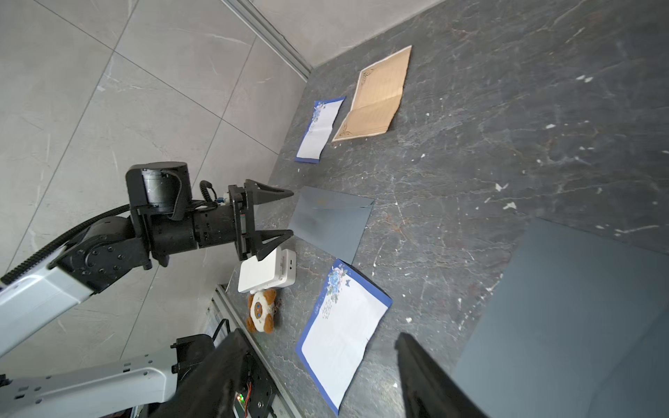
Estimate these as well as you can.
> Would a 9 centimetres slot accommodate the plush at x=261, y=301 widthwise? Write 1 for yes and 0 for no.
1
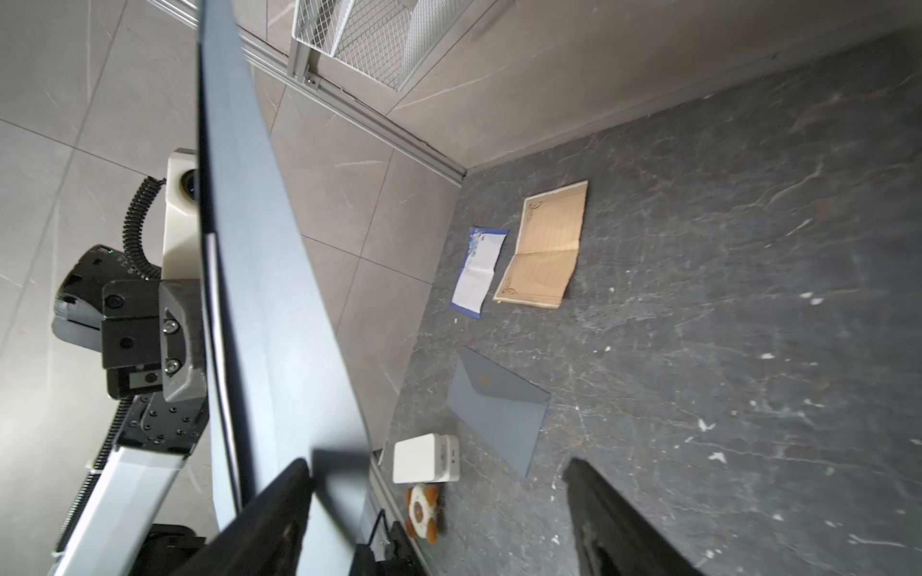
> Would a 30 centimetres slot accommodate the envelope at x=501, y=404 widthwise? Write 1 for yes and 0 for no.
1
